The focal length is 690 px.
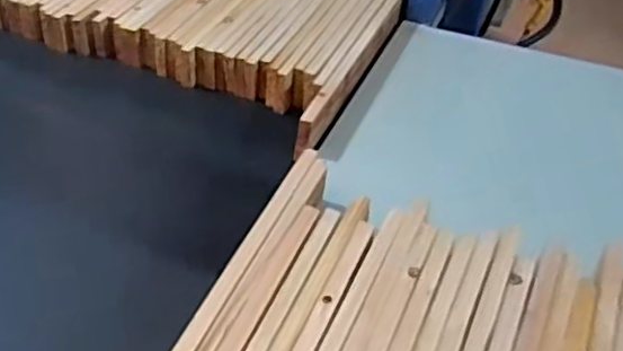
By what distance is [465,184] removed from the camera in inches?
44.10

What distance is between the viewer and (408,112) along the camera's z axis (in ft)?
3.650

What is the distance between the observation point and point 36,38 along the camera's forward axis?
3.217ft

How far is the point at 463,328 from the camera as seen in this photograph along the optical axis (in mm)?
571

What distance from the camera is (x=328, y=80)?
84.6 cm

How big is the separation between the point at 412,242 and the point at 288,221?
0.107m

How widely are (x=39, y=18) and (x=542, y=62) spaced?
71.4cm

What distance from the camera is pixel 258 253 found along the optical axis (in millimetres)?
602

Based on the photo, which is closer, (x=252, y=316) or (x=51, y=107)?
(x=252, y=316)

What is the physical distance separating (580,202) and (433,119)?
0.229 metres

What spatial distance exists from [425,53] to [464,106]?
97mm

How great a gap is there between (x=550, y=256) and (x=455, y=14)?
631 millimetres

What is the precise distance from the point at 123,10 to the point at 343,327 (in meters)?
0.610

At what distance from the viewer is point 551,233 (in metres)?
1.115

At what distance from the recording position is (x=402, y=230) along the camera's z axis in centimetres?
64.5

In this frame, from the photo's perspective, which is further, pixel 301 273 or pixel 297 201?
pixel 297 201

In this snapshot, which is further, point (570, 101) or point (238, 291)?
point (570, 101)

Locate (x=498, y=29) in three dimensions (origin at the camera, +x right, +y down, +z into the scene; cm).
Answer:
(45.9, -37.4, 185.7)

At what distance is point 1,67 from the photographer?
932mm

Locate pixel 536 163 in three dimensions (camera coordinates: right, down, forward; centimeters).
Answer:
(32.0, -2.2, 110.4)

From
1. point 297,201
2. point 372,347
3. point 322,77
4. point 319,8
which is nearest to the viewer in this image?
point 372,347

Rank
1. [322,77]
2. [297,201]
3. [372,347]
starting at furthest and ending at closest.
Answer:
1. [322,77]
2. [297,201]
3. [372,347]

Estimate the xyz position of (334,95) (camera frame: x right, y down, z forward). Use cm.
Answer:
(2.3, -9.7, 84.2)
